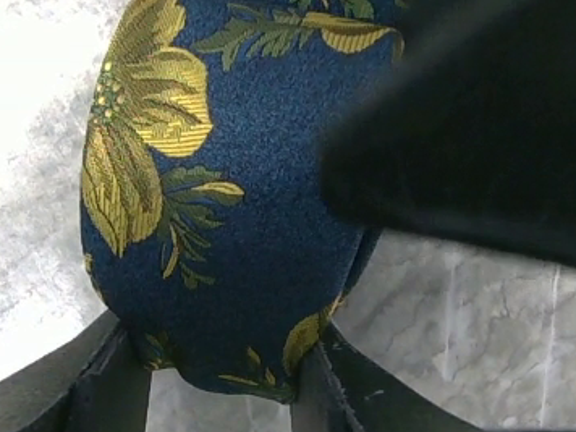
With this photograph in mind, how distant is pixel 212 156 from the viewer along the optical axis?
96 mm

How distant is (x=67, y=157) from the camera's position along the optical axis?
141 mm

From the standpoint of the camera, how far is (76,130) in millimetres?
140

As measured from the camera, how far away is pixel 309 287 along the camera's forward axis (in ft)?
0.341

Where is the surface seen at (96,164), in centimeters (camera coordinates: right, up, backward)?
(-3.1, 0.8, -10.0)

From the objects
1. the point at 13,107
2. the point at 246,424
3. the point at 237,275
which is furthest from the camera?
the point at 246,424

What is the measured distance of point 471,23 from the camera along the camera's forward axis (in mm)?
68

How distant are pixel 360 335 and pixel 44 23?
0.345 ft

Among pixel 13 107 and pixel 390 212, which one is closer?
pixel 390 212

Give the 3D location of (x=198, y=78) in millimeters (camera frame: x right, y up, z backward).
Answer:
(-14, 21, -96)

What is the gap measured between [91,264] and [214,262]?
0.024 meters

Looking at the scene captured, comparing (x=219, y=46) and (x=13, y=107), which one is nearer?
(x=219, y=46)

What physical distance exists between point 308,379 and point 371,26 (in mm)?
57

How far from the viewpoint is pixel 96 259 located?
0.358ft

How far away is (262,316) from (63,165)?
2.53 inches

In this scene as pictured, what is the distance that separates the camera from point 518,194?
7.3 cm

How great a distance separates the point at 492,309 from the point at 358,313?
36 millimetres

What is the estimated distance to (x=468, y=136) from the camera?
0.071m

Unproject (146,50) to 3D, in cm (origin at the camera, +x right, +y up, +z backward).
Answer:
(-2.2, 2.5, -9.7)

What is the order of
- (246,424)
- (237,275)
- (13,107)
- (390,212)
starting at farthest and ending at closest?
1. (246,424)
2. (13,107)
3. (237,275)
4. (390,212)

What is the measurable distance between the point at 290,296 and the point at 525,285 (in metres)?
0.087

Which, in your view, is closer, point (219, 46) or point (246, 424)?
point (219, 46)

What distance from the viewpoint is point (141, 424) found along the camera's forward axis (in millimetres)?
121
